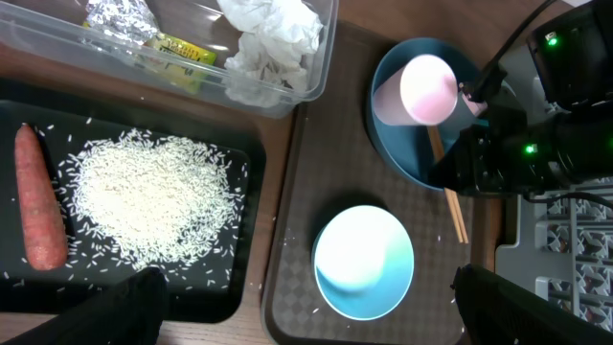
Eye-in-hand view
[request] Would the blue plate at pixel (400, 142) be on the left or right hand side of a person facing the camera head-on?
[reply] left
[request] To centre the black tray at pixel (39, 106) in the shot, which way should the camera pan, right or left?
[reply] left
